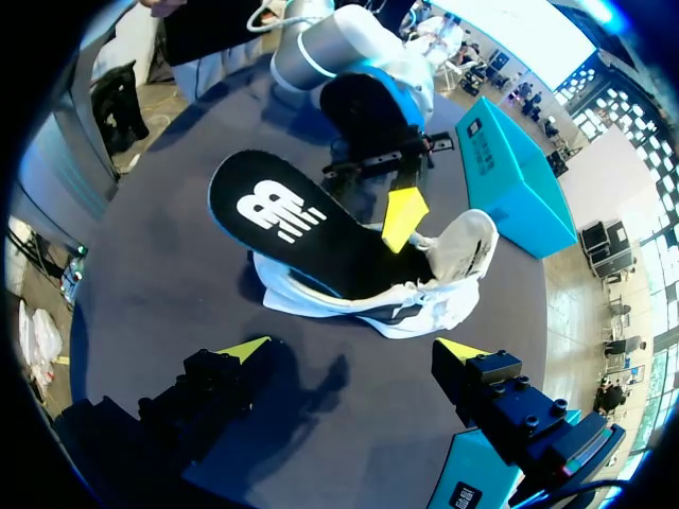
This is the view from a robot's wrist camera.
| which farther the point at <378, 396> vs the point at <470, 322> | the point at <470, 322> |
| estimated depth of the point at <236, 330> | 8.6in |
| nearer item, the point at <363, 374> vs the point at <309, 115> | the point at <363, 374> |
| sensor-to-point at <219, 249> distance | 9.4in |
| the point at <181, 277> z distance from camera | 8.4in |
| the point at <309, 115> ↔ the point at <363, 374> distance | 17.6in |
